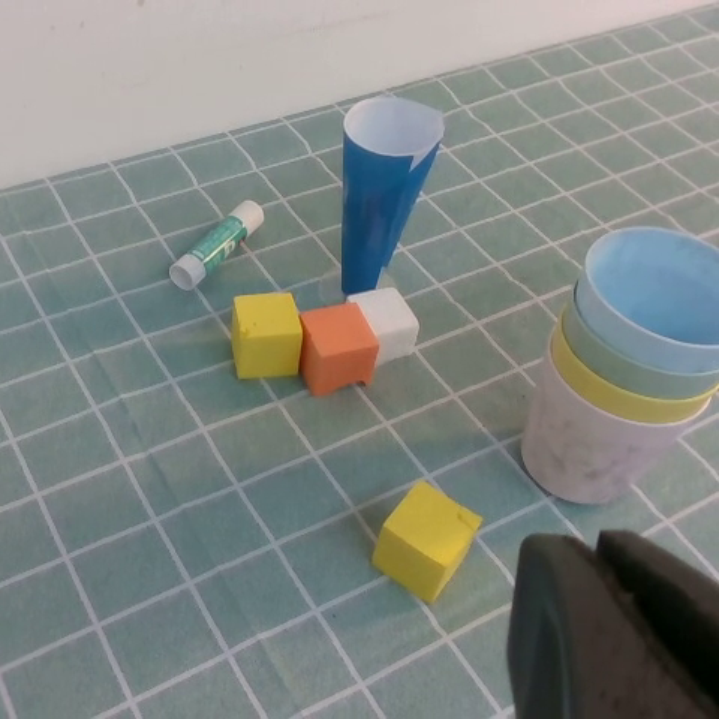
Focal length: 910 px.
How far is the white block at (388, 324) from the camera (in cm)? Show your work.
Physical size ~ 4.3 cm
Edge pixels: (373, 290), (403, 355)
Size in the image = sqrt((403 - 373)**2 + (355 - 290)**2) = 72 px
Depth = focal length * physical size / size in the image = 910 * 4.3 / 72 = 54.3 cm
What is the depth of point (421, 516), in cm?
43.6
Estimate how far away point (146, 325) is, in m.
0.560
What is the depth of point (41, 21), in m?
0.580
